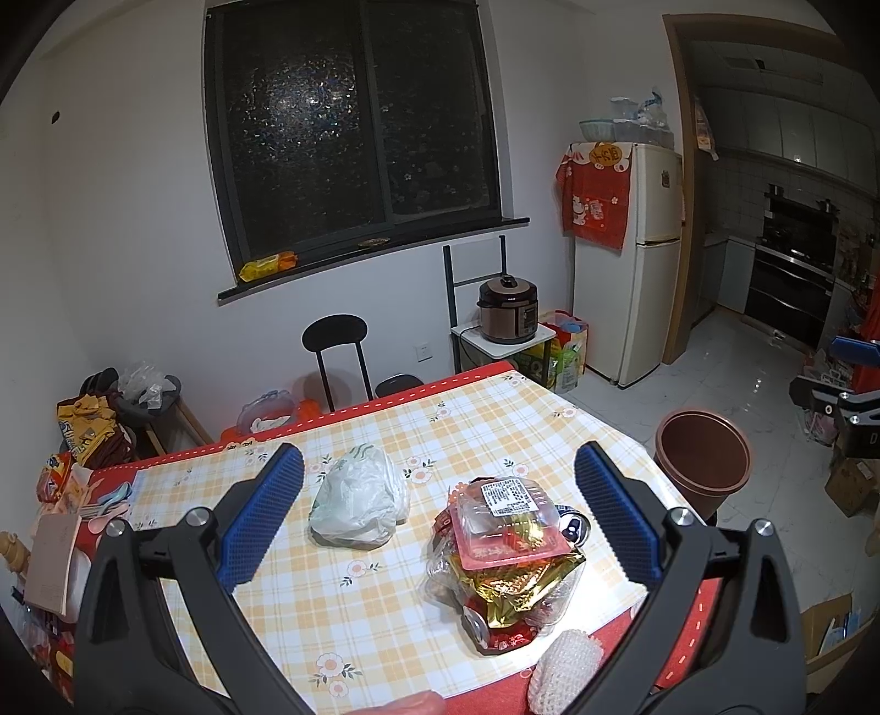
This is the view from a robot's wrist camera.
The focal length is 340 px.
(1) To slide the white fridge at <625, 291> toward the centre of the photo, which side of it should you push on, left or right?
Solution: right
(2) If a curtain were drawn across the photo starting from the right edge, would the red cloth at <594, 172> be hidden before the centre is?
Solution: yes
